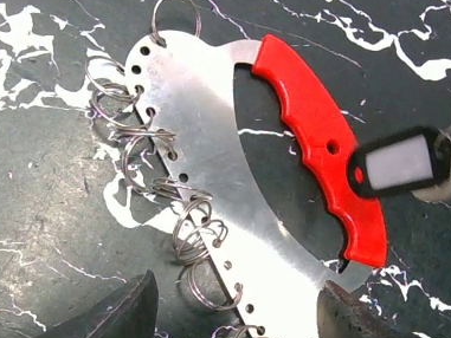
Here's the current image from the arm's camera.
Q1. Does the red crescent grip at (313, 115) appear on the left or right relative to the tool tip?
Options: left | right
A1. right

Q2. Project the fingertip-to-red crescent grip at (313, 115) vector onto the approach axis: how long is it?
Options: 6.6 centimeters | 4.5 centimeters | 9.6 centimeters | 14.0 centimeters
A2. 9.6 centimeters

